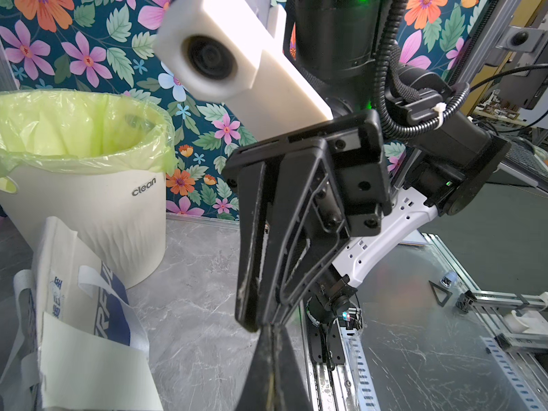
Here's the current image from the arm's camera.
What's the distance to the surface at x=212, y=307 from the camera position? Roughly is fine. Reply in plain English.
Answer:
Somewhere near 0.51 meters.
Say the depth of the surface at x=17, y=208. Roughly is fine. Reply in plain English.
Answer:
Looks like 0.33 meters.
Nearer to camera: the surface at x=337, y=291, or the surface at x=197, y=213? Reply in plain English.
Answer:
The surface at x=337, y=291.
Estimate the distance between the camera and the surface at x=154, y=283. Roughly is fine. Reply in plain English.
Answer:
The depth is 0.53 meters.
Which is farther away in this picture, the surface at x=412, y=192 or the surface at x=130, y=123? Reply in plain English.
Answer:
The surface at x=130, y=123 is farther.
Let me check the distance from the surface at x=197, y=213 to the surface at x=154, y=283. Roughly is fine. Reply in plain English.
Answer:
Best guess: 0.28 meters.
